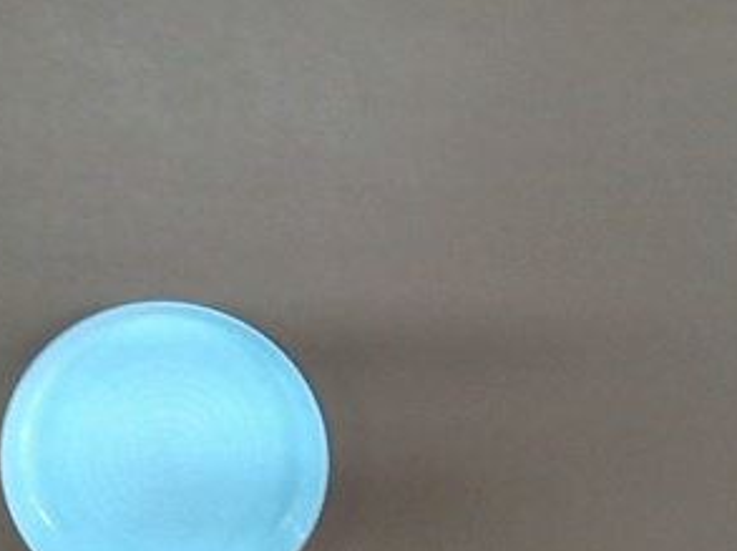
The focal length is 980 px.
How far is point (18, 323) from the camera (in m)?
0.56
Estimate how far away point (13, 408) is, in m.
0.55
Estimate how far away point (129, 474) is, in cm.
57.1
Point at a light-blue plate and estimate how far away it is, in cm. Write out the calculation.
Pixel: (162, 449)
Opposite edges: (1, 459), (328, 459)
Size in the image = 328 - 1 = 327 px
True size ≈ 18.7 cm
Distance from the camera = focal length * true size / size in the image = 980 * 18.7 / 327 = 56.0 cm
